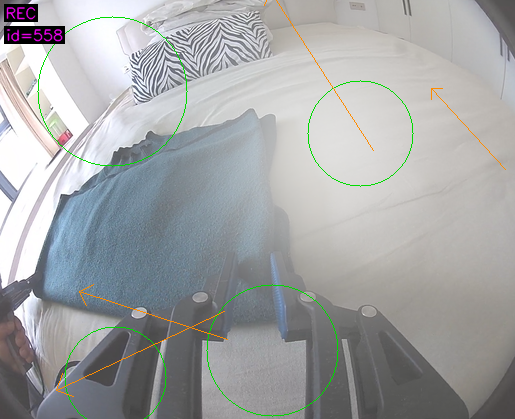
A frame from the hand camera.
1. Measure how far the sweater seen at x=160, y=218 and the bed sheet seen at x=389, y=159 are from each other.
About 22.7 cm
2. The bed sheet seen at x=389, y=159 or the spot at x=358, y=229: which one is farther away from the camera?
The bed sheet seen at x=389, y=159
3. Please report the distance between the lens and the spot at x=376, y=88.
About 23.4 cm
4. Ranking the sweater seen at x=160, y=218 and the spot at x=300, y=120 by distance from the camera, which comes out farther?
The spot at x=300, y=120
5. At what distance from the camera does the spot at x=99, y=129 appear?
About 59.9 cm
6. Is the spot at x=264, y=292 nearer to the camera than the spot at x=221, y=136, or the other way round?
The spot at x=264, y=292
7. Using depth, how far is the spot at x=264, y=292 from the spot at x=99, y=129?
About 89.7 cm
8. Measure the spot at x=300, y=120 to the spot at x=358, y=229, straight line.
About 15.3 cm
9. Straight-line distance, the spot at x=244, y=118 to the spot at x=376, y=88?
About 21.5 cm
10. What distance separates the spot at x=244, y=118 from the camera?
About 25.7 cm
